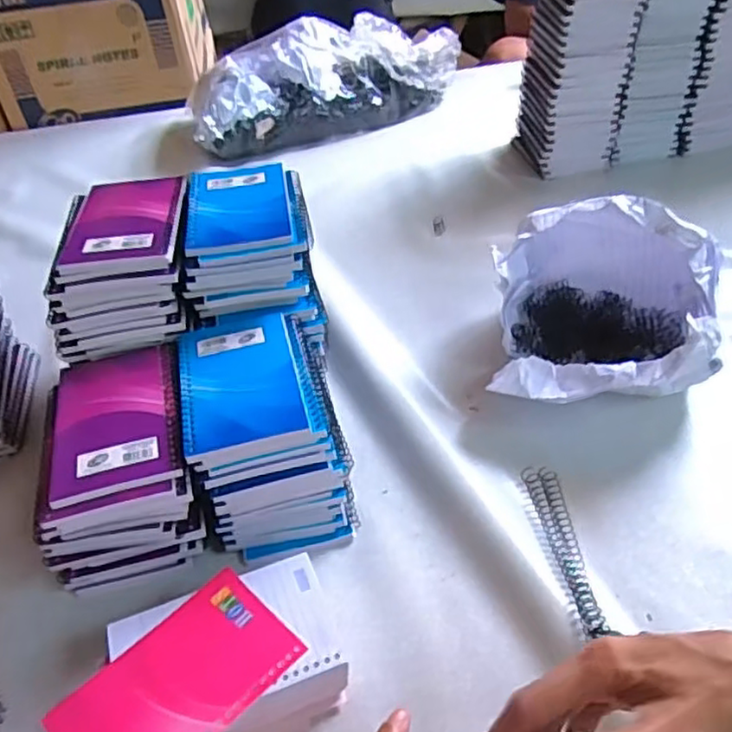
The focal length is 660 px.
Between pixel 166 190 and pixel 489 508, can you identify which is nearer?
pixel 489 508

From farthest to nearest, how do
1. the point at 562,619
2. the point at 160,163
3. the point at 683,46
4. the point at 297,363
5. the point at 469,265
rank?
the point at 160,163 → the point at 683,46 → the point at 469,265 → the point at 297,363 → the point at 562,619

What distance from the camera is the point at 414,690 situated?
1.320 feet

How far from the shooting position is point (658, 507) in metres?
0.489

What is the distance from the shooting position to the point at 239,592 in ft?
1.379

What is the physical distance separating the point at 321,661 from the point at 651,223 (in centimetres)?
43.6

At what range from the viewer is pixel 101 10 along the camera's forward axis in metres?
1.095

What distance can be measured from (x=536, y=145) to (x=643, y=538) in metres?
0.591

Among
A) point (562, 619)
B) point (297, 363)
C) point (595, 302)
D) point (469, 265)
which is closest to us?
point (562, 619)

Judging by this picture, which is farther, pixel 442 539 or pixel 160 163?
pixel 160 163

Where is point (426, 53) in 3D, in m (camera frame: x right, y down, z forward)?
(0.098, -0.508, 1.070)

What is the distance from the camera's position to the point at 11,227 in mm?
912

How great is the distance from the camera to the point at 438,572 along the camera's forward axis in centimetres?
46.5

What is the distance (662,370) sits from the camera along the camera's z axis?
0.493m

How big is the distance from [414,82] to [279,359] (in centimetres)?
76.6

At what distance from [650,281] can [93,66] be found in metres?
1.011

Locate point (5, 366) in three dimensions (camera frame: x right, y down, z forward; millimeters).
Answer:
(-324, 0, 591)

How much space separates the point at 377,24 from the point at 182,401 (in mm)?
876

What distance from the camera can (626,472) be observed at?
0.514 metres

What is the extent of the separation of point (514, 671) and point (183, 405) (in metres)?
0.272

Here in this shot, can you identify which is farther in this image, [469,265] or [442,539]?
[469,265]

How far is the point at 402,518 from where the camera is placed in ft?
1.649

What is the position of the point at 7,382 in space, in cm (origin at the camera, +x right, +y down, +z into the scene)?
(-32.1, 1.5, 58.9)
